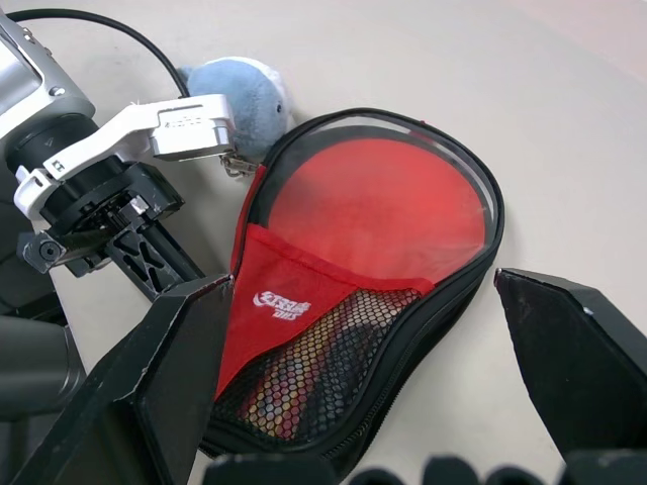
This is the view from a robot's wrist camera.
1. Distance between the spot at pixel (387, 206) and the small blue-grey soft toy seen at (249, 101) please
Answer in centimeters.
Estimated: 12.0 cm.
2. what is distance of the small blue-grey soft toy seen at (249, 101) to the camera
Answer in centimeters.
The depth is 26.8 cm.
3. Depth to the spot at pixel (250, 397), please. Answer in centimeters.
It's about 19.8 cm away.
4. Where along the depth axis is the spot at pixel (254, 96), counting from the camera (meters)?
Close to 0.269 m.
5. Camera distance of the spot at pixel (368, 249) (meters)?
Roughly 0.265 m.
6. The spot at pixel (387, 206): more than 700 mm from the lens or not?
Nope
